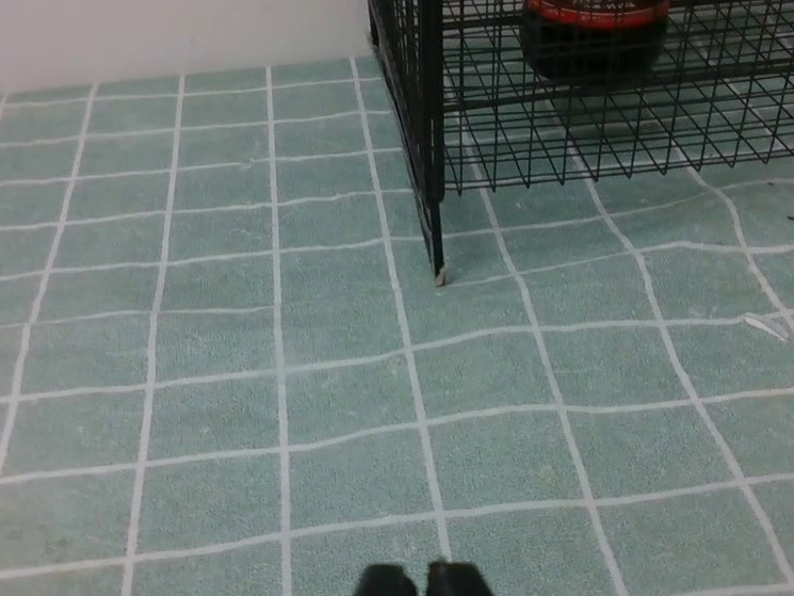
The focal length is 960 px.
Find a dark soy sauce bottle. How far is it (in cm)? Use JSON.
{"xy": [590, 37], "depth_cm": 39.9}
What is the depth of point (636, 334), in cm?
34.9
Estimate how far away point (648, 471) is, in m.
0.298
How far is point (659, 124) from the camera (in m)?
0.465
